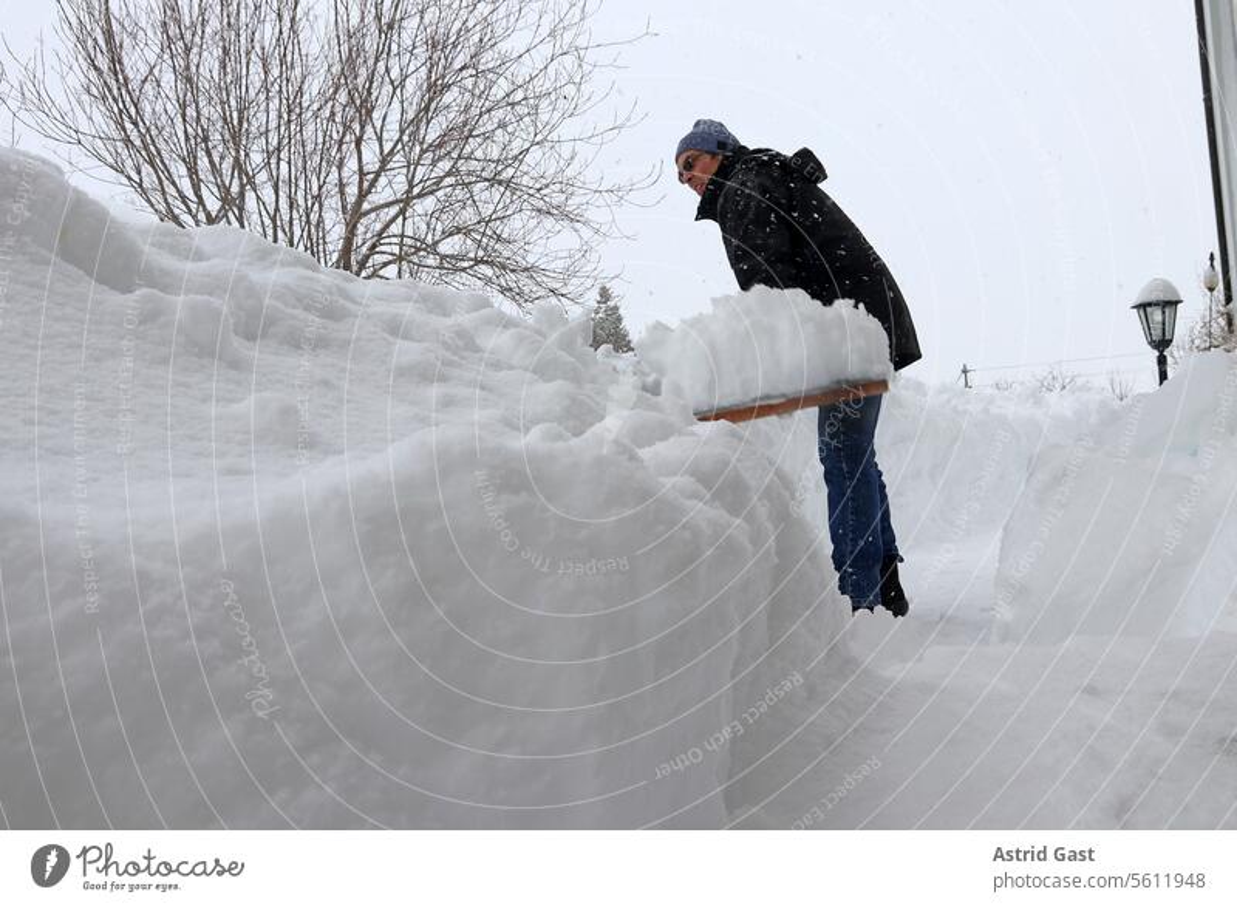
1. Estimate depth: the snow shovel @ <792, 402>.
351 cm
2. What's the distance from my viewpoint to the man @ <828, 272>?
422 cm
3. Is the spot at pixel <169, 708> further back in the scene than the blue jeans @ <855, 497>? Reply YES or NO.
NO
